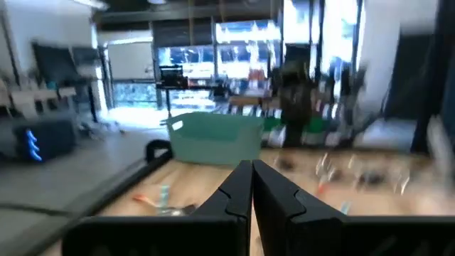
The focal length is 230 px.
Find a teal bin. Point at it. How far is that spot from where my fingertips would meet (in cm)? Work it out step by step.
Where the fingertips would meet: at (251, 170), depth ≈ 11.0 cm
Teal bin: at (220, 145), depth ≈ 61.7 cm
Forward = object depth - fingertip depth = 61.7 - 11.0 = 50.7 cm
Right of the fingertips ≈ -3.4 cm
Down from the fingertips ≈ 2.1 cm
Total distance = sqrt(forward^2 + right^2 + down^2) = sqrt(50.7^2 + (-3.4)^2 + 2.1^2) = 50.9 cm
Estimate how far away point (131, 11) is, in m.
4.300
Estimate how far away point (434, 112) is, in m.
0.631
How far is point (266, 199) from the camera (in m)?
0.077
